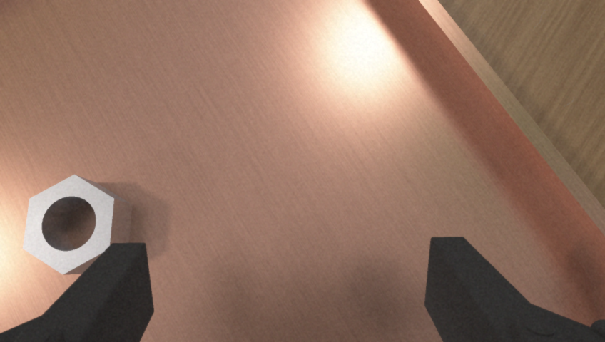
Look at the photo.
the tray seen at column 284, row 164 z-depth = 18.1 centimeters
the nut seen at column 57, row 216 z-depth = 17.0 centimeters
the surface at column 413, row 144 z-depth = 18.1 centimeters
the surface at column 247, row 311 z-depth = 16.9 centimeters
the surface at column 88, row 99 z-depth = 18.9 centimeters
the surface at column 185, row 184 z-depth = 18.0 centimeters
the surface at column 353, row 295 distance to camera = 16.9 centimeters
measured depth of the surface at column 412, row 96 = 18.6 centimeters
